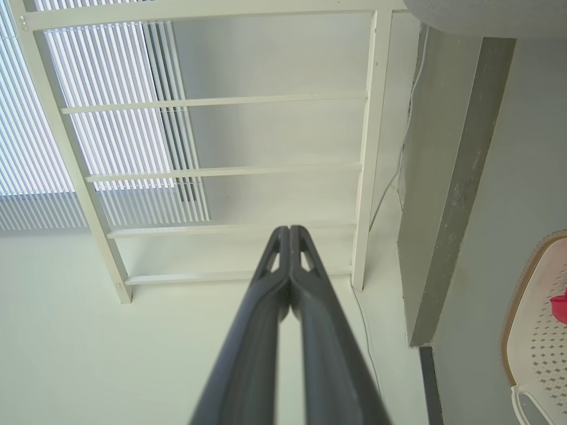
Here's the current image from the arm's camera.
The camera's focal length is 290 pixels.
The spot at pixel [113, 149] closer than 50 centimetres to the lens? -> No
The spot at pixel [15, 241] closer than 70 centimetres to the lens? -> No
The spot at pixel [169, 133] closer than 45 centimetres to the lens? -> No
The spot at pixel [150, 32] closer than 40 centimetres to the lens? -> No
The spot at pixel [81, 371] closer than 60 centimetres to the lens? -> No
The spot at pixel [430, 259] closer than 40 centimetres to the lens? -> No
